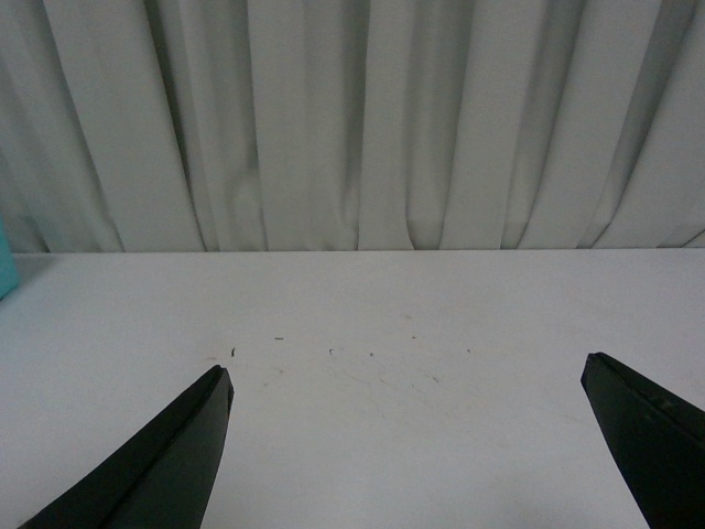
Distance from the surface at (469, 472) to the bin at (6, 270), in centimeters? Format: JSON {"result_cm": 62.3}
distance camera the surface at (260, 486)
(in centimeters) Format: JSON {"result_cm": 35.2}
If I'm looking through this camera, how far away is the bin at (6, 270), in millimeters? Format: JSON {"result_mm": 579}
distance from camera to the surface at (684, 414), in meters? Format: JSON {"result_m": 0.074}
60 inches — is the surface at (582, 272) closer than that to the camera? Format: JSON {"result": true}
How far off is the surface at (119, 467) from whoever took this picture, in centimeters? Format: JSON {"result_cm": 7.2}
